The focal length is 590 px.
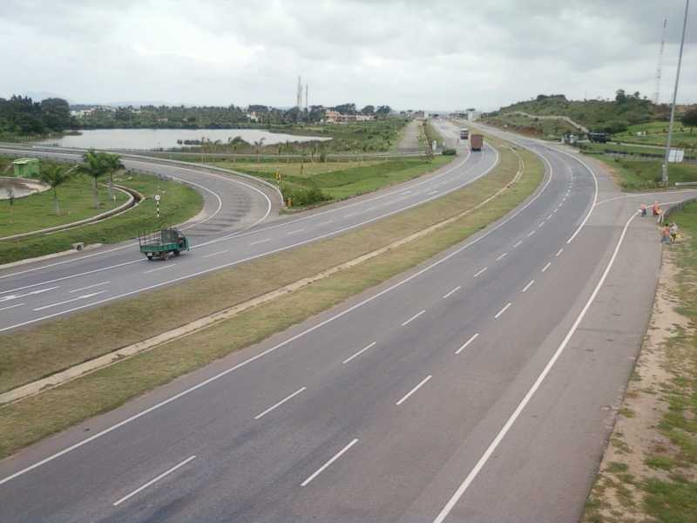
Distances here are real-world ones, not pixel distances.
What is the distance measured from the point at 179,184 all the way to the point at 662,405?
67735 millimetres

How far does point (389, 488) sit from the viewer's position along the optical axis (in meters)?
14.4

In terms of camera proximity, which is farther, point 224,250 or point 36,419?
point 224,250

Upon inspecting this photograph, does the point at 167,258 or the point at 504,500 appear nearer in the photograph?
the point at 504,500

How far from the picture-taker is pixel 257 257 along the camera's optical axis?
4022 centimetres

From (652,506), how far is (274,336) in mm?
16156

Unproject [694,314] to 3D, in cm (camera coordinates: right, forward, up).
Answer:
(1664, 2812, -253)

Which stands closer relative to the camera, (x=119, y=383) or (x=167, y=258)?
(x=119, y=383)

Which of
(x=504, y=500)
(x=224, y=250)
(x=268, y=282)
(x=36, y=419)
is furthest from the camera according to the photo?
(x=224, y=250)

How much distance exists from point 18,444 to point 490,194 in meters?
62.1

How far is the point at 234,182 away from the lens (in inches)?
3118

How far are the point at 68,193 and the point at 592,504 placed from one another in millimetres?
67316

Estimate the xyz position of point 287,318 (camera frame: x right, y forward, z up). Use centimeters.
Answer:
(-294, 2798, -273)

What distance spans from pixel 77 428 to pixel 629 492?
1560 cm

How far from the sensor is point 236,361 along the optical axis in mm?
23031

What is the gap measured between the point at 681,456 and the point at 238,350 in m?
16.0

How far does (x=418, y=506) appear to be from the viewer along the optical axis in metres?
13.8

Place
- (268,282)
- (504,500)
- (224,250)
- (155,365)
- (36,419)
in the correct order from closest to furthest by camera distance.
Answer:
(504,500)
(36,419)
(155,365)
(268,282)
(224,250)

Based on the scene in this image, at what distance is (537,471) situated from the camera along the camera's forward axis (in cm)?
1537

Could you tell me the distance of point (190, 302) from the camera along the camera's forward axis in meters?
30.3

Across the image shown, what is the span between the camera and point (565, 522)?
13273 mm

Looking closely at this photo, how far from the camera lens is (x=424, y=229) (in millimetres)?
51906

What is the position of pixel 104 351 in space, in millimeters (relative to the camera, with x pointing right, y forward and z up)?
(-10145, 24297, -3743)
